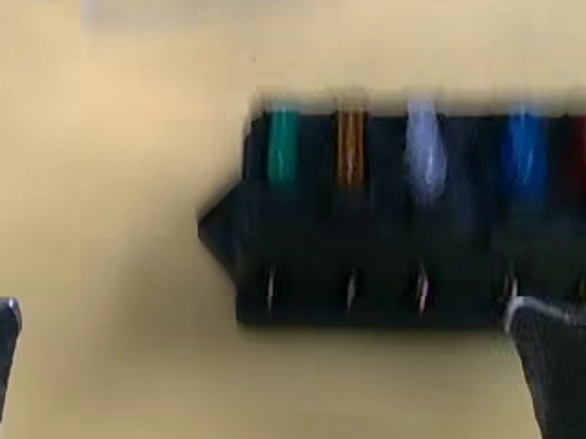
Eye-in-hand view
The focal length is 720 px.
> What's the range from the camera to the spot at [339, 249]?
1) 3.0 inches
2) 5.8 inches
2) 5.8 inches
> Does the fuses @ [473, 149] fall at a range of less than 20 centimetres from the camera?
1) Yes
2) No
1) Yes
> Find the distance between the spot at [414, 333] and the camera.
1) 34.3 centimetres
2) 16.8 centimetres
2) 16.8 centimetres
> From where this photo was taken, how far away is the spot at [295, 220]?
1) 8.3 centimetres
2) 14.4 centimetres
2) 14.4 centimetres
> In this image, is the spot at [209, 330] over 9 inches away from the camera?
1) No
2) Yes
1) No
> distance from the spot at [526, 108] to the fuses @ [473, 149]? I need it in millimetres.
15 millimetres.
